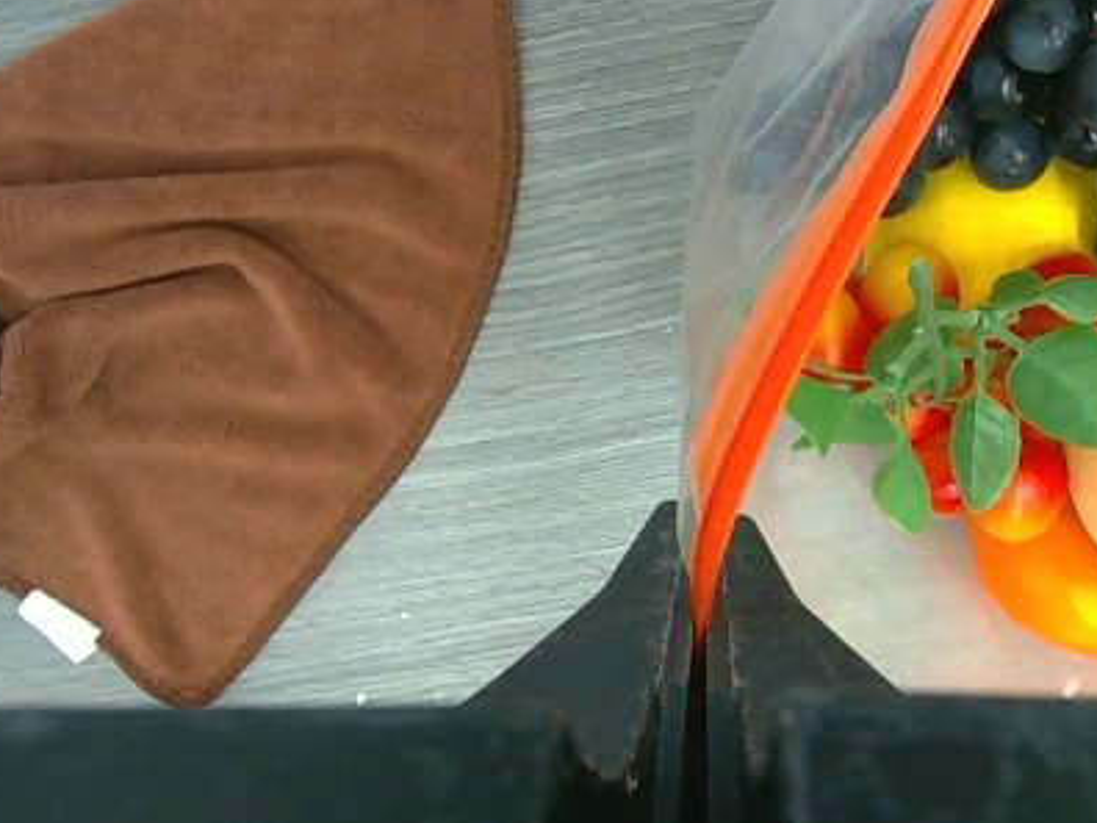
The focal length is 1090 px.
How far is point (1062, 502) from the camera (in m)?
0.266
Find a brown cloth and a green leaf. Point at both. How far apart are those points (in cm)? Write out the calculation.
Brown cloth: at (162, 289), depth ≈ 32.6 cm
Green leaf: at (1073, 392), depth ≈ 22.7 cm
Gap across the image ≈ 24.4 cm
Depth gap = 32.6 - 22.7 = 9.9 cm
Straight-line distance = sqrt(gap across the image^2 + depth gap^2) = sqrt(24.4^2 + 9.9^2) = 26.3 cm
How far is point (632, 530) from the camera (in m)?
0.351
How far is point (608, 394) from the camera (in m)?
0.344
